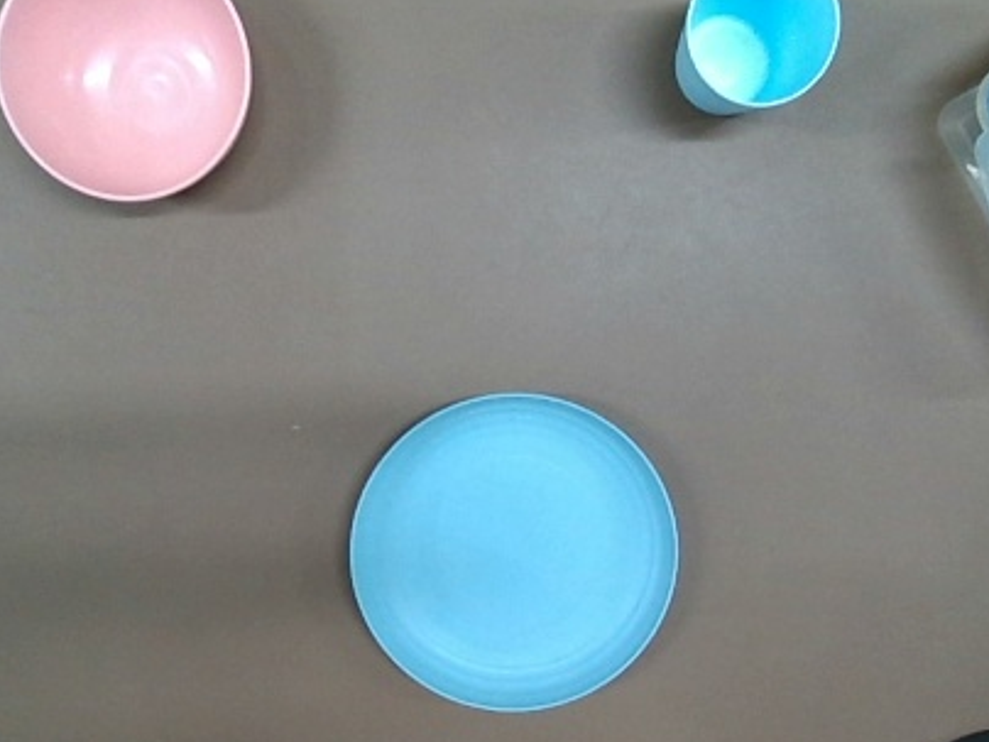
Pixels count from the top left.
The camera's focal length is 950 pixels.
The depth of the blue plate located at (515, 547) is 59.7 centimeters.
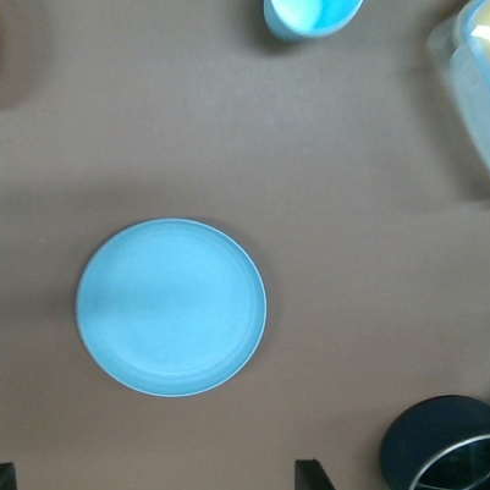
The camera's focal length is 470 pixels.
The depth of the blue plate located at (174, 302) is 51.9 centimeters.
